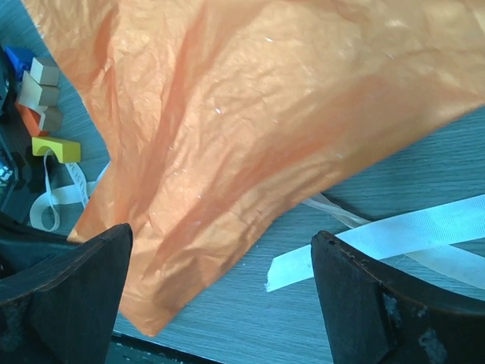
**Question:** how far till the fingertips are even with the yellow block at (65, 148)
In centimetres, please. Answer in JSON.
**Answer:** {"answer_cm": 23.1}

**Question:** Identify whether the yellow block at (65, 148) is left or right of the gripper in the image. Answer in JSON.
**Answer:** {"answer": "left"}

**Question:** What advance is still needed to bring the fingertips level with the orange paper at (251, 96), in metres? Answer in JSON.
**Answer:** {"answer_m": 0.103}

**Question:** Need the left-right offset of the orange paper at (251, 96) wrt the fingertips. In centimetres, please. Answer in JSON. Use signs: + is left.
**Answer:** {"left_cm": -1.8}

